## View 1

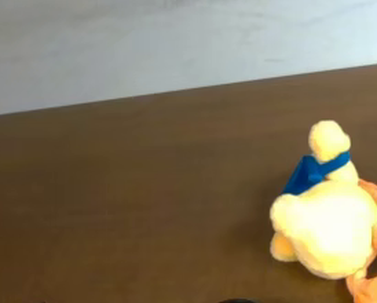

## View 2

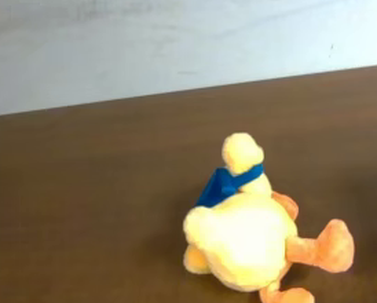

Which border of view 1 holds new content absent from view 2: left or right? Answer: left
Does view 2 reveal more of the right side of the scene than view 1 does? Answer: yes
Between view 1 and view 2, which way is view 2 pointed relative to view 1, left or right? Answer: right
